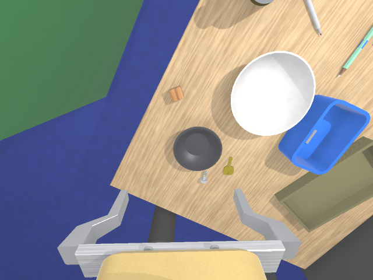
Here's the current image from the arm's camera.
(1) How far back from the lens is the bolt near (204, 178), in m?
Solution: roughly 0.497 metres
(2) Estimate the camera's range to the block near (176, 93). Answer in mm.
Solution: roughly 398 millimetres
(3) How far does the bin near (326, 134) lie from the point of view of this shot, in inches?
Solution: roughly 18.0 inches
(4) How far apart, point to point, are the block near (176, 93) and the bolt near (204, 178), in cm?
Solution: roughly 23.7 centimetres
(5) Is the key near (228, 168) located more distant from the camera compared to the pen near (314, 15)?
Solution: yes
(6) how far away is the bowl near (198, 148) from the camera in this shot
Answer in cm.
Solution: roughly 47.3 centimetres
